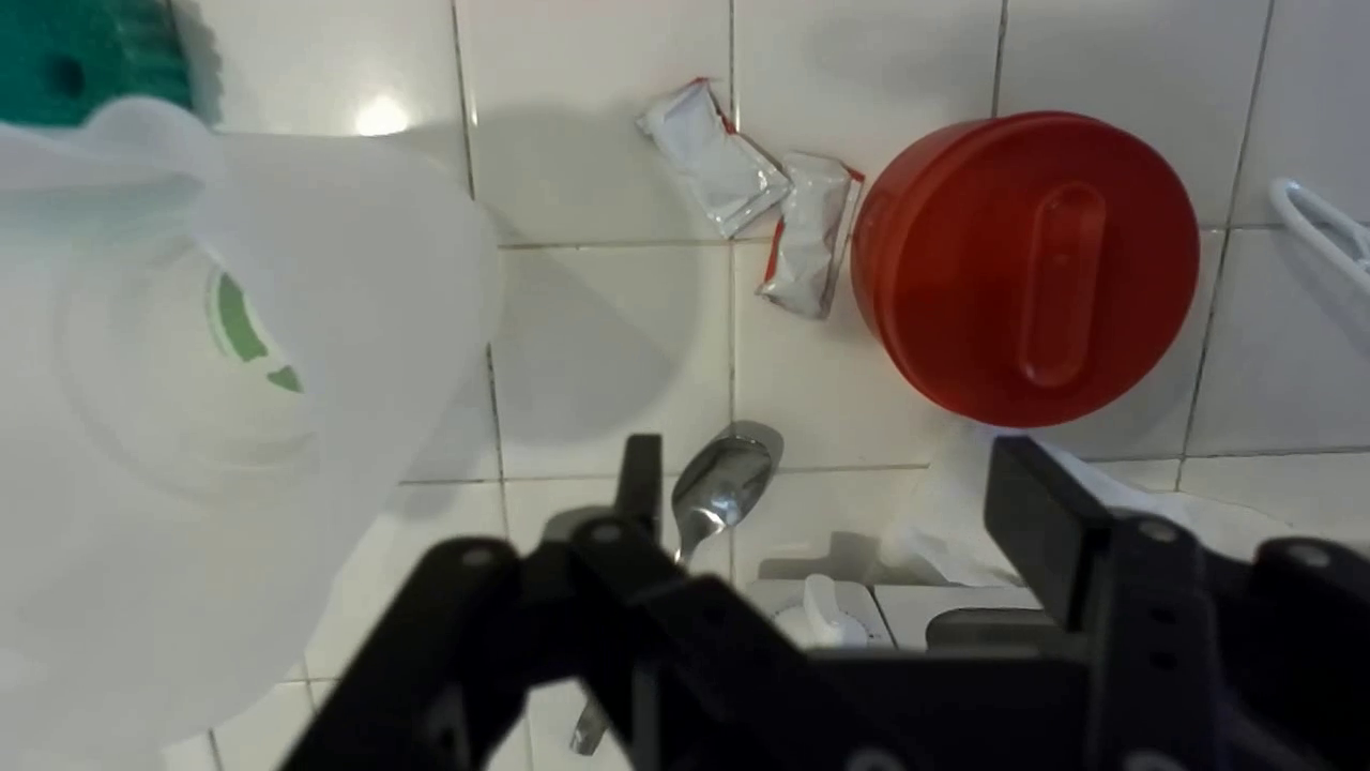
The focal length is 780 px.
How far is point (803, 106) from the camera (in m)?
0.33
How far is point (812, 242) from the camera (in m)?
0.34
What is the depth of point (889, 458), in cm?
38.2
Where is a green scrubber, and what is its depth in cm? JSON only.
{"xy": [88, 49], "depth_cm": 27.7}
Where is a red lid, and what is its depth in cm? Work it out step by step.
Location: (1034, 292)
Edges: (899, 241), (1189, 301)
Apparent size = √((1189 - 899)² + (301 - 241)²) = 296 px
Actual size ≈ 11.3 cm
Depth = focal length × actual size / apparent size = 780 × 11.3 / 296 = 29.8 cm
